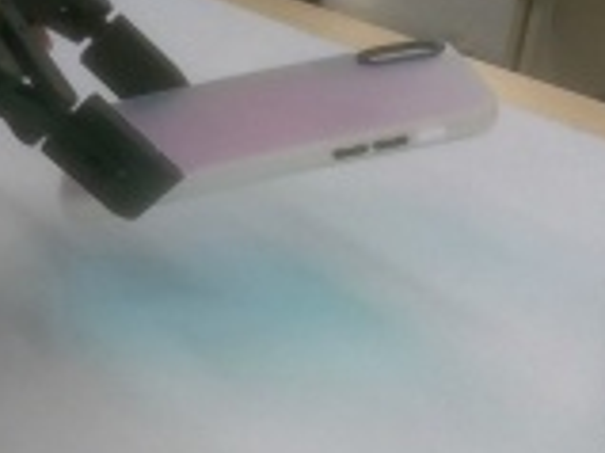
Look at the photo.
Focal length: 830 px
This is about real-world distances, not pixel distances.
1. Estimate the distance that separates the point at 218,272 and the point at 135,177.
about 9.4 cm
2. Who is nearer to the camera, the case seen at 302,123 or the point at 218,272?
the case seen at 302,123
3. Is the point at 39,371 nearer than 49 cm to the camera or not?
yes
4. Depth to the point at 135,177, please.
about 25.4 cm
